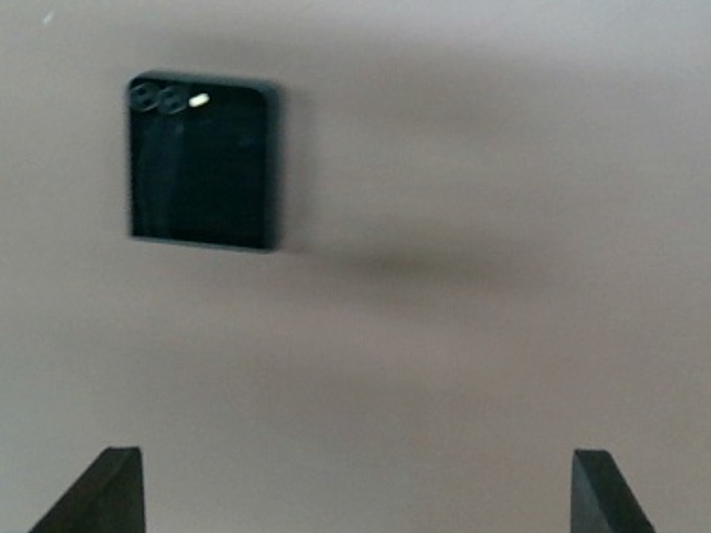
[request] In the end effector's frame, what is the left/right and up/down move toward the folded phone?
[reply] For the TCP to aim directly at the folded phone, the required in-plane correction is 8.3 cm to the left and 6.0 cm up.
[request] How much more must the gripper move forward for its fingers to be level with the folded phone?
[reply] Measured along the approach axis, the fingertips are short of the folded phone by 18.4 cm.
